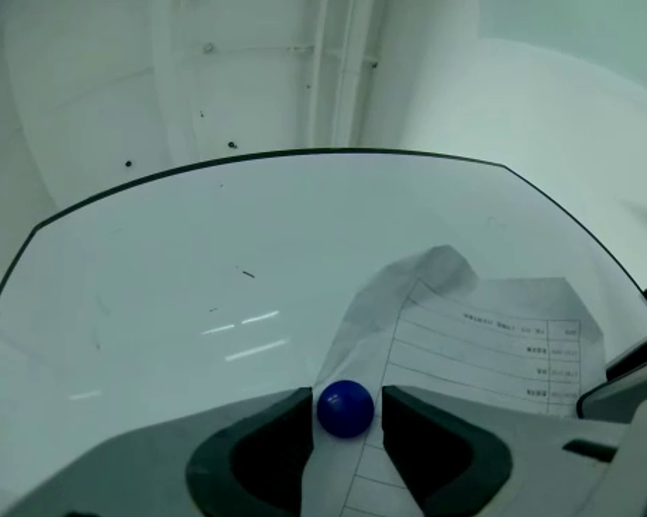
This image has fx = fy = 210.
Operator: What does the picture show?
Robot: Your two dark gripper fingers are on either side of a round blue object, with a creased sheet printed with a table lying on a white surface and pale walls behind.
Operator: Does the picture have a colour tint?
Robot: Yes, the whole picture has a pale greenish tint.
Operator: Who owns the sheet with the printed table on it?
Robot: I can't tell from the photo.
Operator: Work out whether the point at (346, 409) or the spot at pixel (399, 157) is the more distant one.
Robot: The spot at pixel (399, 157)
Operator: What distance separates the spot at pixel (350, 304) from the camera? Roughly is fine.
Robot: 14 centimeters
